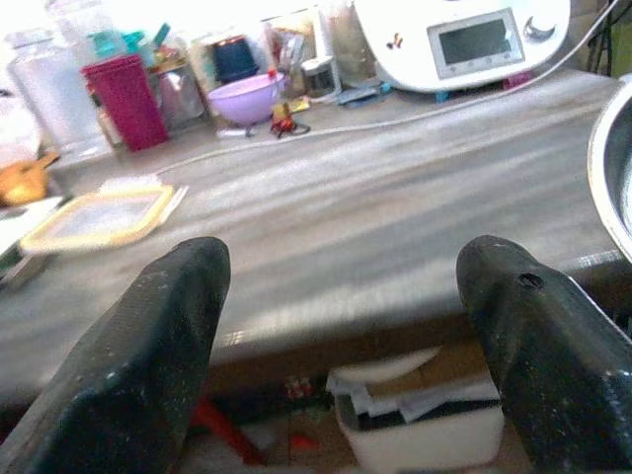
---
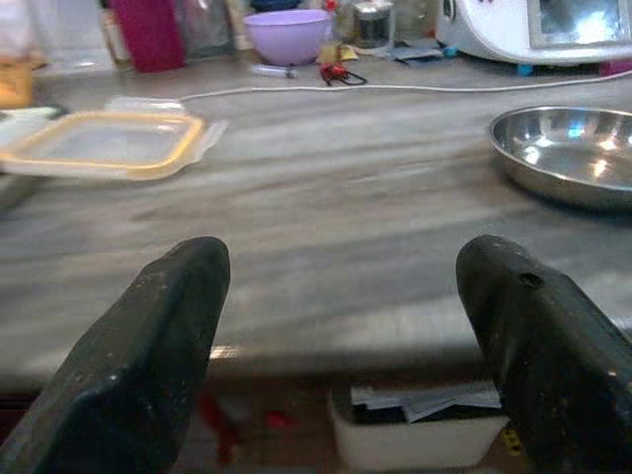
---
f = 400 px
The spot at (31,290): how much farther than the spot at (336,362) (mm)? It's 36 millimeters farther away.
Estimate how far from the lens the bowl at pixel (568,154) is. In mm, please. Its depth is about 305 millimeters.
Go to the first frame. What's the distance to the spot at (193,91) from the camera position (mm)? Estimated at 765 millimeters.
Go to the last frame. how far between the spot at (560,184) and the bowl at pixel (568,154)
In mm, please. My estimate is 91 millimeters.
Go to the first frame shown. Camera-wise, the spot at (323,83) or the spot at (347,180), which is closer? The spot at (347,180) sits closer.
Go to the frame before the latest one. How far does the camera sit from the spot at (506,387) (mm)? 80 millimeters, roughly.
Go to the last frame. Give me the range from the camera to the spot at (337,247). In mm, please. The camera is 226 millimeters from the spot at (337,247).
